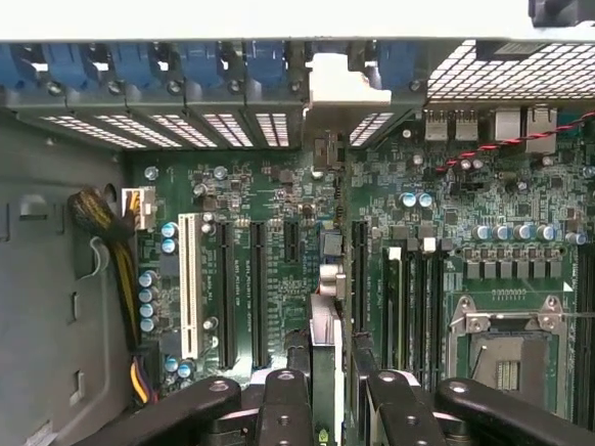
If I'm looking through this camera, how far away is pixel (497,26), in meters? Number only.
0.096
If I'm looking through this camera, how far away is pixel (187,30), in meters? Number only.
0.096
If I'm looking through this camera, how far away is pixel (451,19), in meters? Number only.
0.096
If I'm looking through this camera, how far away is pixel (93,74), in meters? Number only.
0.130
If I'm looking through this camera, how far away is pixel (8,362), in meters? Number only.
0.148
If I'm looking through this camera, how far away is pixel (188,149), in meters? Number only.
0.240
